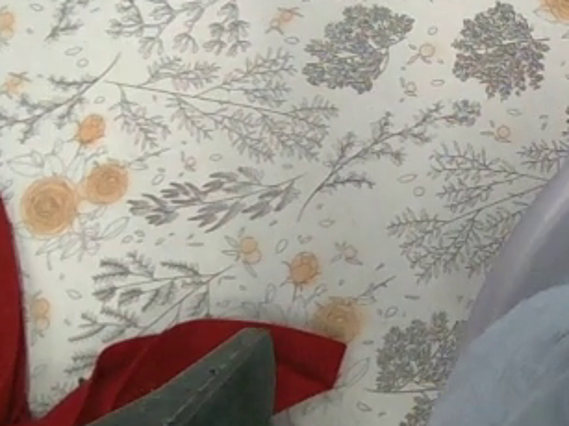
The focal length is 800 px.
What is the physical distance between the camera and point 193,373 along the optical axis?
0.122m

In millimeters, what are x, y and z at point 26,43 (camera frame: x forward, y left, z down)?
(577, 168, -113)

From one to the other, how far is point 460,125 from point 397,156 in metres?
0.043

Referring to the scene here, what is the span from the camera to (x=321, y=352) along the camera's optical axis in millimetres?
461

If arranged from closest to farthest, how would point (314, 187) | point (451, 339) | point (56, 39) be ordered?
point (451, 339), point (314, 187), point (56, 39)

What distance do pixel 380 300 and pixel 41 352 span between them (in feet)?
0.700

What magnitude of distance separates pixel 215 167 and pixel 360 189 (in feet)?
0.308

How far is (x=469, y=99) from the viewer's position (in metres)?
0.478

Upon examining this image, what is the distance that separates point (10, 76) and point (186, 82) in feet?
0.408

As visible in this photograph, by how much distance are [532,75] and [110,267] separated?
287 mm

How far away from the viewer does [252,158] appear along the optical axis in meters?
0.510

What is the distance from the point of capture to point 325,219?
48.8 cm

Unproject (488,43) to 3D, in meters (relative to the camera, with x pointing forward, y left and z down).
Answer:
(0.483, -0.127, -0.105)

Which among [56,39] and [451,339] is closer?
[451,339]

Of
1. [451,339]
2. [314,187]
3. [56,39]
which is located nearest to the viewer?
[451,339]

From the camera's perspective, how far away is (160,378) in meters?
0.472

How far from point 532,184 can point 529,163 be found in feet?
0.042

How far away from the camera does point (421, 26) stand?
1.633 feet

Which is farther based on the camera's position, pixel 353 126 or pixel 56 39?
pixel 56 39

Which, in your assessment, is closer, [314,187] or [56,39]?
[314,187]

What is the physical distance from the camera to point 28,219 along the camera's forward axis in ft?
1.789

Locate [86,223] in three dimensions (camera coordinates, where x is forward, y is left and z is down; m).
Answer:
(0.533, 0.121, 0.007)

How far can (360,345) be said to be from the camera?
46.4 centimetres
